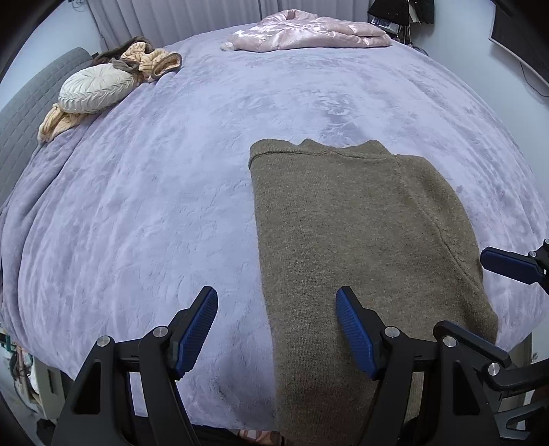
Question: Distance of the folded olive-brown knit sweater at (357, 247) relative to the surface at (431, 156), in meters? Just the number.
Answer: 0.24

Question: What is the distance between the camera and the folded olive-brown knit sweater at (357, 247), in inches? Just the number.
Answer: 6

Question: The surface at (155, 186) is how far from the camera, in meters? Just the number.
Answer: 0.27

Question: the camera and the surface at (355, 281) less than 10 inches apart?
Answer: Yes.

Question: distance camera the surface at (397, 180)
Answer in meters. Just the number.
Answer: 0.18

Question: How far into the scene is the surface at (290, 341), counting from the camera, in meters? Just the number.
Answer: 0.12

